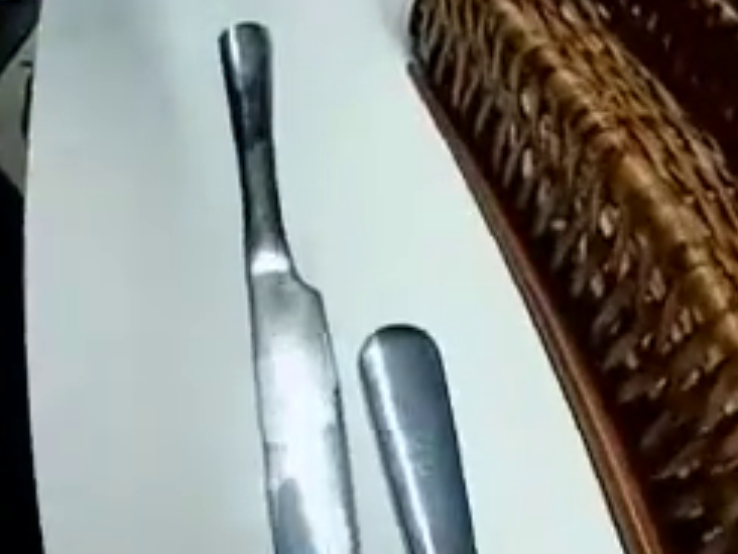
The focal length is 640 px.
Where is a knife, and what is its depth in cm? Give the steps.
Location: (300, 425)
Edge pixels: (258, 385), (336, 376)
Apparent size = sqrt((336 - 258)^2 + (385 - 376)^2) = 79 px
Actual size ≈ 1.8 cm
Depth = focal length * actual size / apparent size = 640 * 1.8 / 79 = 14.6 cm
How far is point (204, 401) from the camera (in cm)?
14.7
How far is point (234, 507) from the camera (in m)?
0.134
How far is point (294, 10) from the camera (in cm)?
22.9
